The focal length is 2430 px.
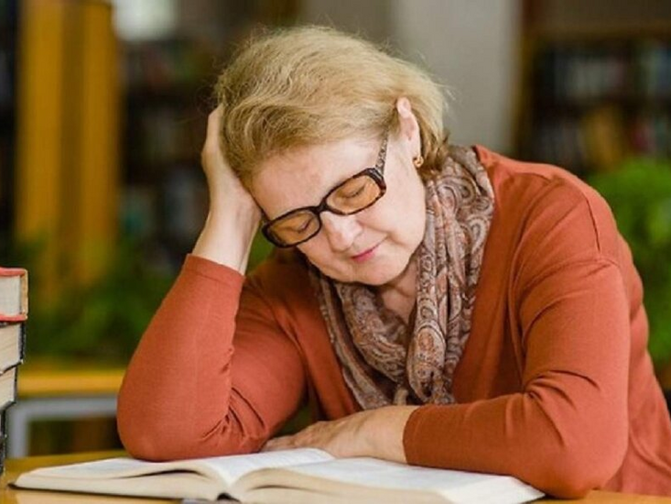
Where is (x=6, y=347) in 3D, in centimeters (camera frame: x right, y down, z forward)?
(-37, 11, 272)

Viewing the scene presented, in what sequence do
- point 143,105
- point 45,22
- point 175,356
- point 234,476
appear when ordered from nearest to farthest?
1. point 234,476
2. point 175,356
3. point 45,22
4. point 143,105

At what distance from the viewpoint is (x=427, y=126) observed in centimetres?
325

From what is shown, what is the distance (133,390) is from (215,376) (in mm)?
107

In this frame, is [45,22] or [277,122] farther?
[45,22]

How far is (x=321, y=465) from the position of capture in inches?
106

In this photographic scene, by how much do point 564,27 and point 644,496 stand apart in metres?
12.0

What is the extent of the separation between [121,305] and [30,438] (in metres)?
0.57

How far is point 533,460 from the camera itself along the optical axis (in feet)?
8.73

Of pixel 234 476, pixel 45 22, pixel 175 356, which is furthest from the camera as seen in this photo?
pixel 45 22

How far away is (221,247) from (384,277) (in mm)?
221

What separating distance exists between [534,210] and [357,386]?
389 millimetres

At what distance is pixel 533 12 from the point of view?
47.4 feet

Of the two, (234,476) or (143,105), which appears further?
(143,105)

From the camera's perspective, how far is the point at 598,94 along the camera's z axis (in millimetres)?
13689

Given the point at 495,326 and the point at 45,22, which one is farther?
the point at 45,22

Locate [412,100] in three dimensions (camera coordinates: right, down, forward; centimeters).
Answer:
(10, -20, 321)

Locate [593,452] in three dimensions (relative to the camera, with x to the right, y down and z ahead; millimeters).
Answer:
(285, 220, 2678)

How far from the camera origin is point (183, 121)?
11.9 feet

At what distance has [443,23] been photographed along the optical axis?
9.26 meters

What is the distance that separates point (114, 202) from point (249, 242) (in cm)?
735

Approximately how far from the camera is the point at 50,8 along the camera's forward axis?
9.80 meters

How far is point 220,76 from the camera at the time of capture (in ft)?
10.8
